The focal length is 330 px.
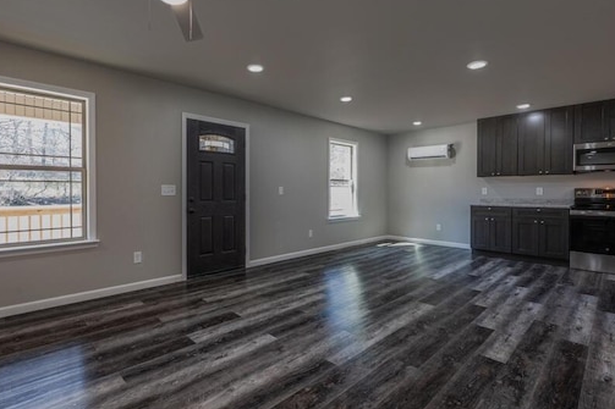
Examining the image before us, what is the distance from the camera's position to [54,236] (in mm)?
3243

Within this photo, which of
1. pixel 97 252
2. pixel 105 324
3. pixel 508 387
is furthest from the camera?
pixel 97 252

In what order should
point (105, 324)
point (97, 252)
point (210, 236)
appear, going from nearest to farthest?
point (105, 324) < point (97, 252) < point (210, 236)

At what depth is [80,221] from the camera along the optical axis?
3394 mm

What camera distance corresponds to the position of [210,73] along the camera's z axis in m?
3.70

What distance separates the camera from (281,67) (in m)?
3.56

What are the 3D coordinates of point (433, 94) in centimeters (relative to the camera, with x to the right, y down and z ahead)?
(171, -152, 469)

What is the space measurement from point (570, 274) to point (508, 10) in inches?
157

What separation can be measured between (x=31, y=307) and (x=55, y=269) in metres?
0.39

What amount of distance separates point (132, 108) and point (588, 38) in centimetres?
450

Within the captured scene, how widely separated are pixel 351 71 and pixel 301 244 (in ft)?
10.1

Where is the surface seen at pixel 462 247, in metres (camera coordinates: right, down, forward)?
(2.98, 0.82, 6.79)

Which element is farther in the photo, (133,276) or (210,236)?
(210,236)

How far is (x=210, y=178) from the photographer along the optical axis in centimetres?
443

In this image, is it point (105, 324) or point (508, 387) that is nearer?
point (508, 387)

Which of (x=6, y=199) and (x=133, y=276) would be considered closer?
(x=6, y=199)

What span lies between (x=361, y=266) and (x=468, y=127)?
3.70 metres

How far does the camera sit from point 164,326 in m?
2.82

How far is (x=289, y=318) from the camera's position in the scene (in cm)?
308

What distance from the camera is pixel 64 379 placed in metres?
2.03

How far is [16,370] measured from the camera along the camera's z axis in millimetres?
2094

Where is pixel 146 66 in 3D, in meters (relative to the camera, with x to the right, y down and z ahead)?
(-1.77, -1.51, 3.43)

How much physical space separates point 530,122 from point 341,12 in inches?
189
